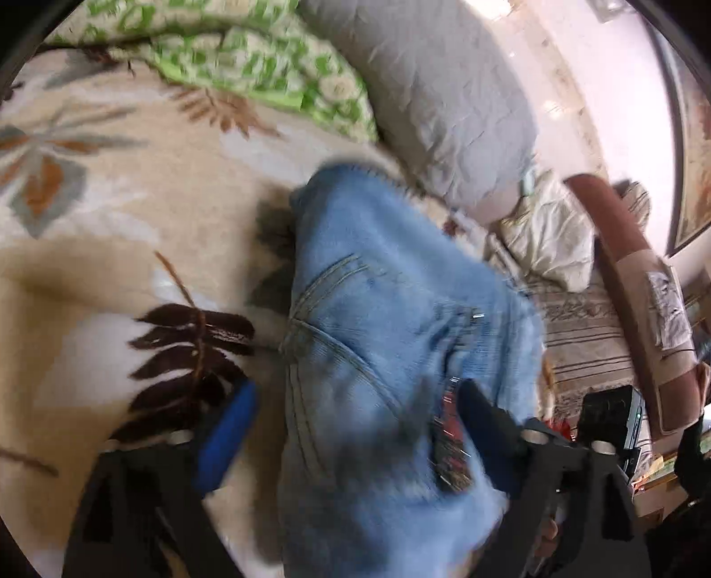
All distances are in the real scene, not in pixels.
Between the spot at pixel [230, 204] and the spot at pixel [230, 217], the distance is 1.1 centimeters.
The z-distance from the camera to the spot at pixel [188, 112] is 16.3 centimeters.
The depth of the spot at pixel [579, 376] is 48.8 centimeters.
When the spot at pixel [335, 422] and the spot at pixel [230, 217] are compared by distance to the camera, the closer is the spot at pixel [335, 422].
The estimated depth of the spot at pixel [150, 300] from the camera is 10.2 centimeters.
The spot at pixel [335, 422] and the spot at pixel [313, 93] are 37.2 centimeters apart.
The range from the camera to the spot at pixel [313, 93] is 29.2 centimeters.
